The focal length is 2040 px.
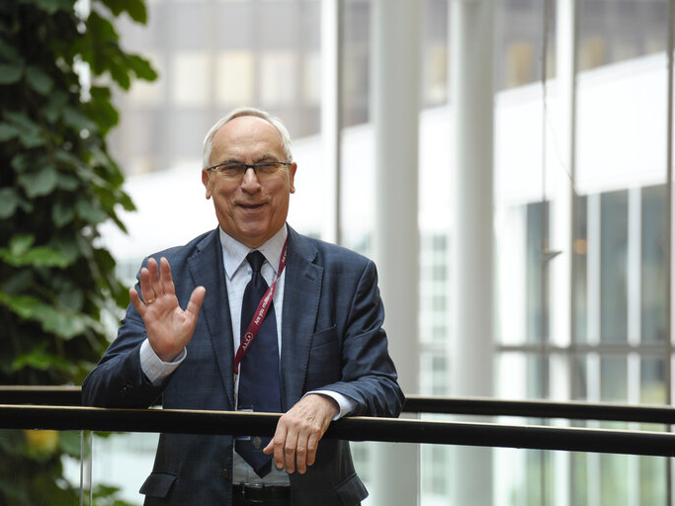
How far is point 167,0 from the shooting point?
16703 mm

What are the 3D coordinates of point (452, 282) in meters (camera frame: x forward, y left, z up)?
(16.33, -0.92, -0.23)

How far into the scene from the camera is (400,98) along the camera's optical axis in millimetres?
13529

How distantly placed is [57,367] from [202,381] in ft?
13.9

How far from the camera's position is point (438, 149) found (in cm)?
1745

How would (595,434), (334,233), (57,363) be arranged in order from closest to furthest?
1. (595,434)
2. (57,363)
3. (334,233)

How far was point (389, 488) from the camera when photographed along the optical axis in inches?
213

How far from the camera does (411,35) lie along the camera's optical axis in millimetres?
13453

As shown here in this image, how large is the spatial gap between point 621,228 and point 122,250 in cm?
419

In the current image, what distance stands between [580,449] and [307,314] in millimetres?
783

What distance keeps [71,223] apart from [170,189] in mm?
7014

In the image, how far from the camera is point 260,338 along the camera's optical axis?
17.3 ft

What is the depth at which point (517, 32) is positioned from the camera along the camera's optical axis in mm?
17145

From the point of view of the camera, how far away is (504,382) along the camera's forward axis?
17.5 metres

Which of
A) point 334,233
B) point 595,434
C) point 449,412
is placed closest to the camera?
point 595,434

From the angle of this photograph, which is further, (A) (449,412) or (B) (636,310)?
(B) (636,310)

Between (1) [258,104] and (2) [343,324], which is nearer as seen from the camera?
(2) [343,324]

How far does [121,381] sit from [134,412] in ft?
0.64

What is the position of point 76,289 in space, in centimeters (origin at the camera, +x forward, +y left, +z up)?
(985, 126, -17)

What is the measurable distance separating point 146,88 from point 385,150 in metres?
3.77

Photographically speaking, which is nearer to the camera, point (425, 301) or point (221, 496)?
point (221, 496)

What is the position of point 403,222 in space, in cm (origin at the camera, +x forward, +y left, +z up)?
(1375, -45, 20)

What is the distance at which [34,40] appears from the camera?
997 centimetres
